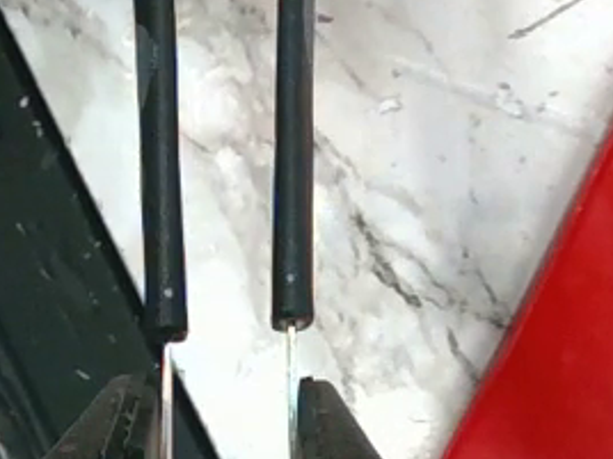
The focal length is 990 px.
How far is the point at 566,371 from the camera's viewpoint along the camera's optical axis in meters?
0.263

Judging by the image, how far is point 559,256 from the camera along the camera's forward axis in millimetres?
259

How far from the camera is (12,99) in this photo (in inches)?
11.06

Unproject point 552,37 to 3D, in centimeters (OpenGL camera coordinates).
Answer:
(6.1, 4.8, -25.5)

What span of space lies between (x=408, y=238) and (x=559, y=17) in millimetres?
68

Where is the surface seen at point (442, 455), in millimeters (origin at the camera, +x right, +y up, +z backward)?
(37, -63, -275)

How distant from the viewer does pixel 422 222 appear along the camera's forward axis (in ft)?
0.875

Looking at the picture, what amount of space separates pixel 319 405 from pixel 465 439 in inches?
5.99

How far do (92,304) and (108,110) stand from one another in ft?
0.184

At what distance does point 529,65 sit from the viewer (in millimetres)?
257

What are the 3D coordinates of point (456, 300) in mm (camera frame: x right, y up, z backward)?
(40, -19, -268)

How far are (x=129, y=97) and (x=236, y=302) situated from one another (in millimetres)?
64

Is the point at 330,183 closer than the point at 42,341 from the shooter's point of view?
Yes

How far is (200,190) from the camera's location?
0.275 m

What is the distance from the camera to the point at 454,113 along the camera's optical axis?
261 mm

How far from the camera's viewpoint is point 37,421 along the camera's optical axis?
0.959ft

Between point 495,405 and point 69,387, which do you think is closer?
point 495,405

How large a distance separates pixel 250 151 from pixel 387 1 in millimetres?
53

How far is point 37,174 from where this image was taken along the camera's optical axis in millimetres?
283

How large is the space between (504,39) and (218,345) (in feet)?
0.371

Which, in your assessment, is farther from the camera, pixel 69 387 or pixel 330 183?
pixel 69 387
